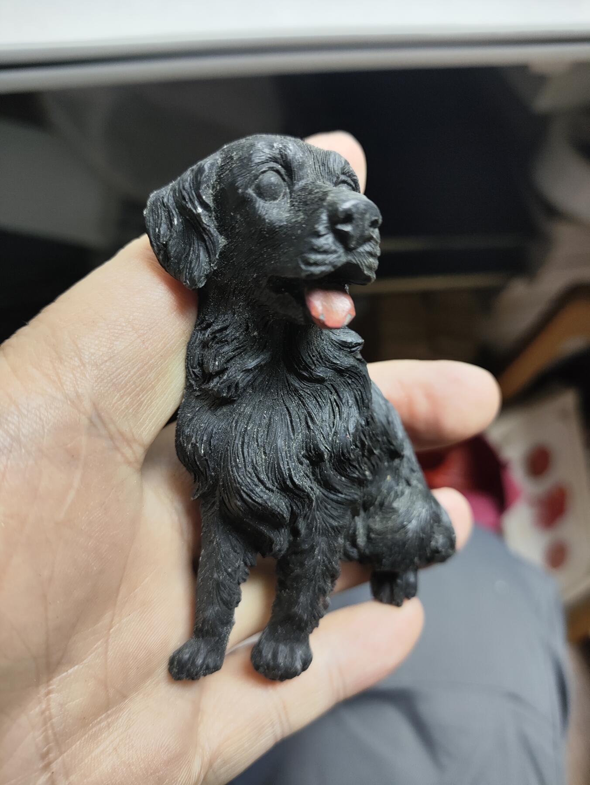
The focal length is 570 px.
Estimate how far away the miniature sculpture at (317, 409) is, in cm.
11.6
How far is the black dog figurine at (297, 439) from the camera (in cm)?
11.6
